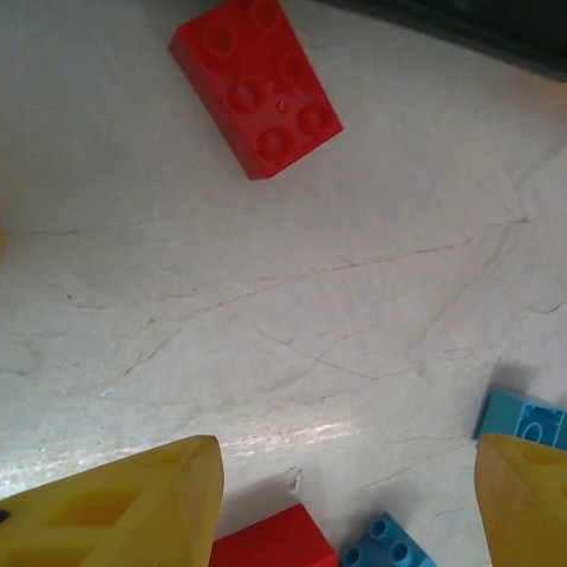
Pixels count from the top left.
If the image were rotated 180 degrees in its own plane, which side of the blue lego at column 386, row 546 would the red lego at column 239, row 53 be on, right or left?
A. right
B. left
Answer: A.
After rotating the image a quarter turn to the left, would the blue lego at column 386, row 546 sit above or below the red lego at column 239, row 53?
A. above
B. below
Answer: A.
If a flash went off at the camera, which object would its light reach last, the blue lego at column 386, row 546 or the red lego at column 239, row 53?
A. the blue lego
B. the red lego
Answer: A.
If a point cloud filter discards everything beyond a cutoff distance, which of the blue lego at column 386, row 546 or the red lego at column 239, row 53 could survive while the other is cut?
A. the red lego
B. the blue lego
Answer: A.
